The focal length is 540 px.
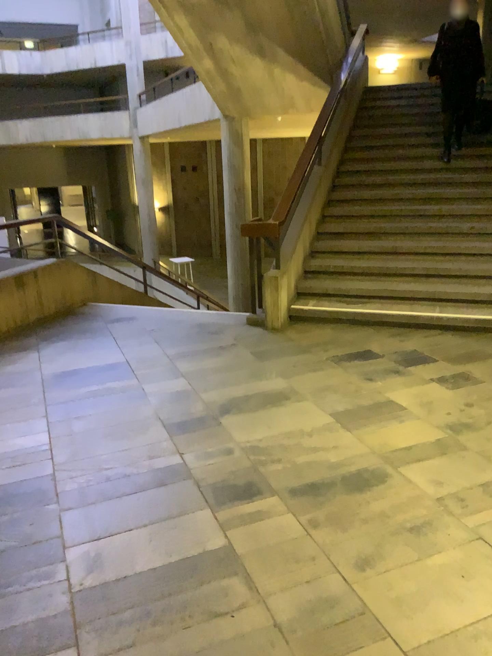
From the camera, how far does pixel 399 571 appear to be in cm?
195

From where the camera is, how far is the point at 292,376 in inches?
145

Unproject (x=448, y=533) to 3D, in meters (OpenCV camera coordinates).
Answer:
(0.80, 0.83, 2.13)

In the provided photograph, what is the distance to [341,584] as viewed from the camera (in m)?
1.89

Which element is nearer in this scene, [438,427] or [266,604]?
[266,604]

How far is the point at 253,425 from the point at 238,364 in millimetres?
935

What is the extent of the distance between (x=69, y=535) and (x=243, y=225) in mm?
3002

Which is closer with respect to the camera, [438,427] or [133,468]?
[133,468]

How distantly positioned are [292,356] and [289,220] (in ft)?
4.75

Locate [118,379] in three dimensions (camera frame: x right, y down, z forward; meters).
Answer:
(-0.87, 0.40, 3.72)

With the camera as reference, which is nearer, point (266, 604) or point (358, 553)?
point (266, 604)

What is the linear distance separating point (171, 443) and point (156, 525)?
675 millimetres

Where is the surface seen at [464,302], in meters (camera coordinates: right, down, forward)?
(1.88, -0.16, 4.66)

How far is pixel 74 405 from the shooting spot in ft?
11.0

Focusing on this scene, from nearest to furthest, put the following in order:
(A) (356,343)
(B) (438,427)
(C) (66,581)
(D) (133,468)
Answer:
1. (C) (66,581)
2. (D) (133,468)
3. (B) (438,427)
4. (A) (356,343)

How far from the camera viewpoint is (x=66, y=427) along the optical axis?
305 cm

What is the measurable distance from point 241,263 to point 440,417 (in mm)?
2369

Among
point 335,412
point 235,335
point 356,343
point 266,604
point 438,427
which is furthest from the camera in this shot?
point 235,335

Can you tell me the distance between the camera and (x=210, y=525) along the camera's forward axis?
2.22 m

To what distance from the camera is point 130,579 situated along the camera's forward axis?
1.95 meters

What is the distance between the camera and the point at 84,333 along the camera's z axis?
15.5 ft

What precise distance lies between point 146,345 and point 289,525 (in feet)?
8.02

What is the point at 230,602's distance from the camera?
1829mm
